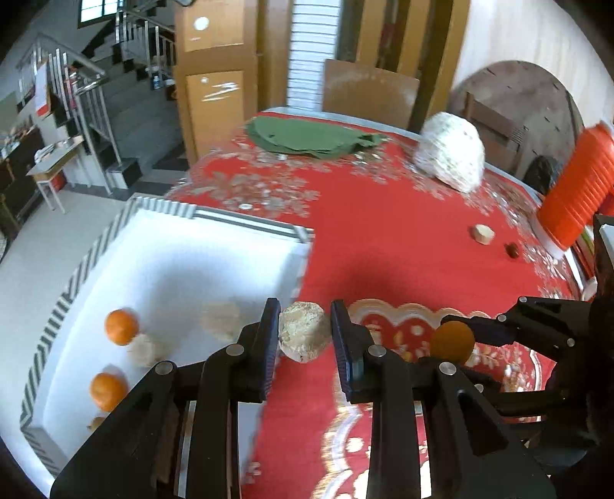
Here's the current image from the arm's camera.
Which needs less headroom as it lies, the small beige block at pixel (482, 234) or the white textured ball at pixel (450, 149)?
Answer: small beige block
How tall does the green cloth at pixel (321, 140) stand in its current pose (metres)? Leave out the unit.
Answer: 0.037
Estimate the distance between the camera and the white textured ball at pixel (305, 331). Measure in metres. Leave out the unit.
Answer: 0.110
